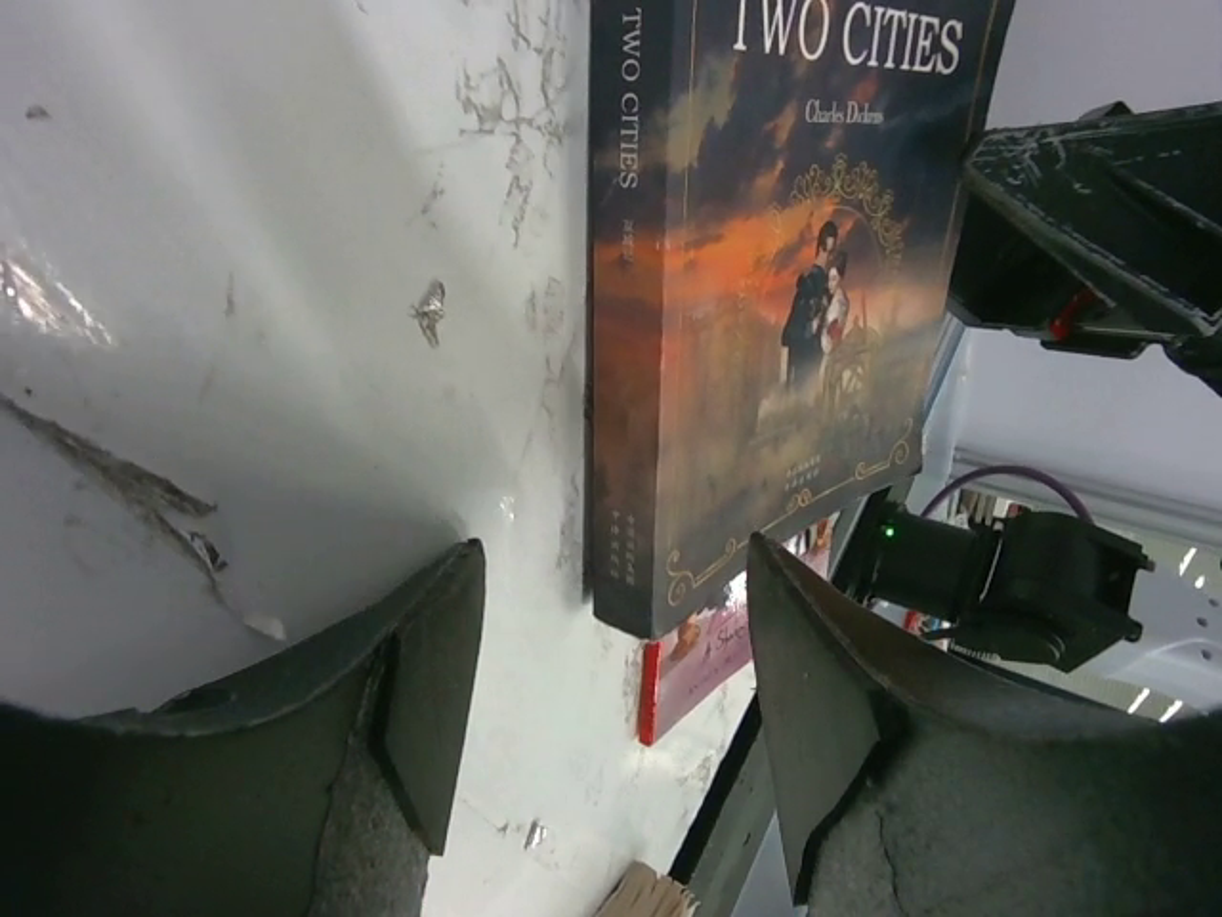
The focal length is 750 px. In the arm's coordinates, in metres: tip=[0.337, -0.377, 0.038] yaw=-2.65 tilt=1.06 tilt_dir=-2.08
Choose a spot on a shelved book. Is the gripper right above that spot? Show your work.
Shelved book: at (778, 142)
Spot straight below the gripper: (516, 523)
Gap right in the image ≈ 0.063 m
Gap up in the image ≈ 0.077 m
Image right, in the arm's axes = (cos(yaw), sin(yaw)) = (cos(-2.65), sin(-2.65)) = (-0.882, -0.472)
Image up, in the arm's axes = (-sin(yaw), cos(yaw)) = (0.472, -0.882)
Move = gap right × image right + gap up × image up = 0.063 × (-0.882, -0.472) + 0.077 × (0.472, -0.882) = (-0.019, -0.098) m
Goal = tip + move = (0.337, -0.377) + (-0.019, -0.098) = (0.318, -0.475) m
Distance to move = √((-0.019)² + (-0.098)²) = 0.100 m
Lined up (within 0.02 m)? 0.100 ≥ 0.02, so no
